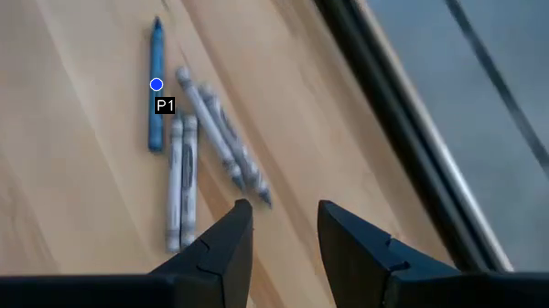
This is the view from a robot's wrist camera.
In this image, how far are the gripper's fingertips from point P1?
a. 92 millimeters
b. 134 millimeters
b
